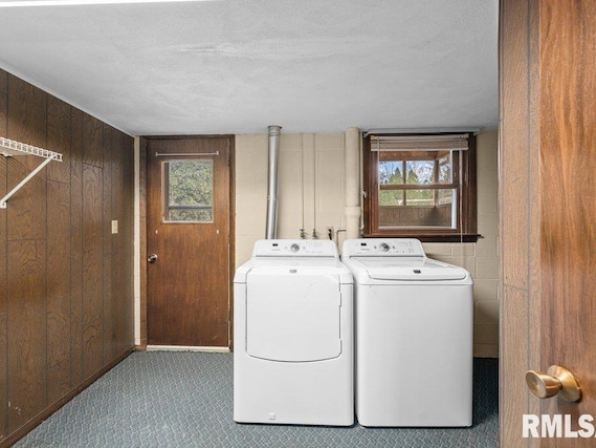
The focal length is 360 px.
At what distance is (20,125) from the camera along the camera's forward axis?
194 centimetres

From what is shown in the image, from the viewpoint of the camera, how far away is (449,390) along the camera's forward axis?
2.13 metres

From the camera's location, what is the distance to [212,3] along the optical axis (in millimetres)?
1354

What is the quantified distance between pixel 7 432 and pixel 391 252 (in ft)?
8.75

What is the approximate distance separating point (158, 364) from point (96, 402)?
661 millimetres

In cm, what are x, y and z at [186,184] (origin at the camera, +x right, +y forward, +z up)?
(-107, 337, 38)

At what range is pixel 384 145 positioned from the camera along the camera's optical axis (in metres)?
3.24

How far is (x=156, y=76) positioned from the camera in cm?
200

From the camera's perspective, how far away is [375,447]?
1.97m

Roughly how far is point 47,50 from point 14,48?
14 cm

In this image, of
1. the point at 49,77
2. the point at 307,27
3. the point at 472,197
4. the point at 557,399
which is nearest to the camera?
the point at 557,399

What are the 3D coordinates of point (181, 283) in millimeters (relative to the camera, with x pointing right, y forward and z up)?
(-1102, 3326, -564)

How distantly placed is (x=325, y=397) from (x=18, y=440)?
5.67 ft

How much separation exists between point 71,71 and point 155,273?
193cm

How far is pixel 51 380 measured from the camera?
7.20 feet

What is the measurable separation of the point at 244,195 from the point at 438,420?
2282mm

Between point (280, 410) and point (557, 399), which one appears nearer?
point (557, 399)

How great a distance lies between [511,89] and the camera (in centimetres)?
103

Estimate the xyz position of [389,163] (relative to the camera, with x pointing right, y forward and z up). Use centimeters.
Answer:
(84, 330, 56)

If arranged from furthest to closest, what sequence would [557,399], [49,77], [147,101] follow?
1. [147,101]
2. [49,77]
3. [557,399]

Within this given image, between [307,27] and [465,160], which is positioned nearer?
[307,27]

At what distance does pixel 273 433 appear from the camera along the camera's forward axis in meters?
2.09

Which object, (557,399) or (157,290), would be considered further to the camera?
(157,290)
